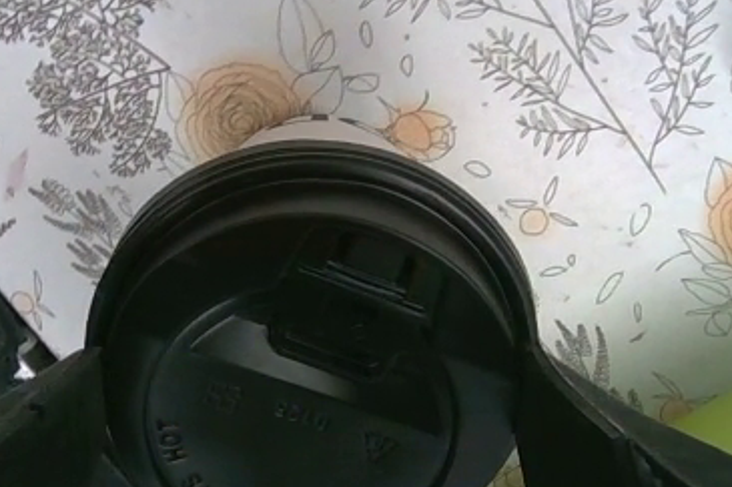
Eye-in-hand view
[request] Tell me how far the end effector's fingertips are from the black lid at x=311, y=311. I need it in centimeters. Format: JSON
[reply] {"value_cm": 2.1}
